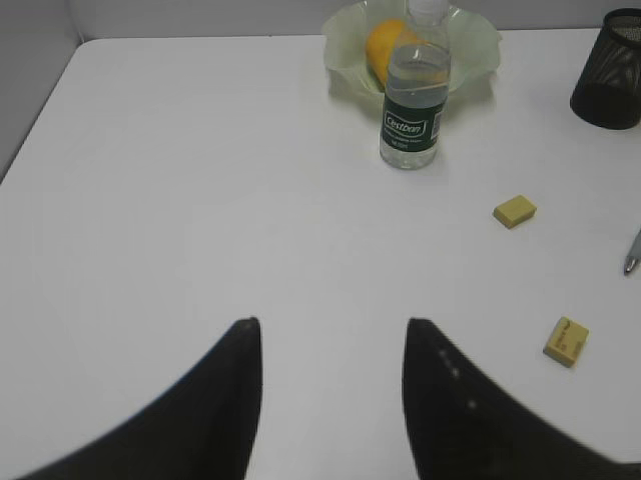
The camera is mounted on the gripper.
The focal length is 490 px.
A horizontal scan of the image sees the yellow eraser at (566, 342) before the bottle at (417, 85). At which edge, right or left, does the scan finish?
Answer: left
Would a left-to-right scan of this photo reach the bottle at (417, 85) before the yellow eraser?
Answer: yes
